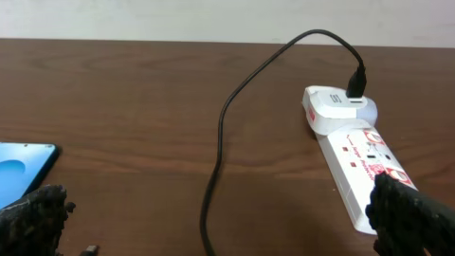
1. If the phone were pushed toward the right edge of the photo, would it get horizontally farther from the black plug?
No.
2. Would shifting the gripper slightly rightward, as seen by the camera, bring it nearer to the phone?
No.
3. Pulling the black plug to centre it in the picture: is the trailing edge its right or left side?
Right.
